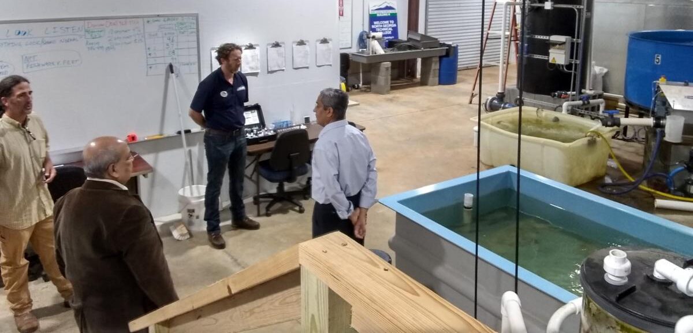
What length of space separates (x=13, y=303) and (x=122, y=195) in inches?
78.6

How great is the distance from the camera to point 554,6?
24.5ft

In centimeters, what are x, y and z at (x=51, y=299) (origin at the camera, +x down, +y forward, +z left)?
(95, 432, 211)

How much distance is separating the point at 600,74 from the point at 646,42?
2087 millimetres

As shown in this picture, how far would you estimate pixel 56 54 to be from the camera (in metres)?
4.76

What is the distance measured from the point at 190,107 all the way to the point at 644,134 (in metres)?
6.33

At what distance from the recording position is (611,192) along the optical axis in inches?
247

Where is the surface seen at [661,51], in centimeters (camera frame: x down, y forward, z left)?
(-121, 636, -332)

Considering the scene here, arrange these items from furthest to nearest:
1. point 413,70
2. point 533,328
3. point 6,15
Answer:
point 413,70, point 6,15, point 533,328

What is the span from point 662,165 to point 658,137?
0.57 meters

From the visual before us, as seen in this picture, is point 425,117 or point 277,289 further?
point 425,117

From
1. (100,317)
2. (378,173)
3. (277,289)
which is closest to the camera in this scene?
(277,289)

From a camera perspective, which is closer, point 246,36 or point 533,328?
point 533,328

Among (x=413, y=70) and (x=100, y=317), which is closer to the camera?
(x=100, y=317)

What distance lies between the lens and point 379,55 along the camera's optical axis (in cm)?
1067

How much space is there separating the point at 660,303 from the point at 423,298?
381 mm

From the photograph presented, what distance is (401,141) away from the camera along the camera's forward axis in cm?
827

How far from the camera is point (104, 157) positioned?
255 centimetres

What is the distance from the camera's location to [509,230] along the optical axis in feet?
16.2

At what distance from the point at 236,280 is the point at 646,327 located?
3.04 feet

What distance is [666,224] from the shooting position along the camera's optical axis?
13.3 feet

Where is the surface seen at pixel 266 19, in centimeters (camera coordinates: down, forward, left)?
(-141, 579, 77)

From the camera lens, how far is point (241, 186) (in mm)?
5441
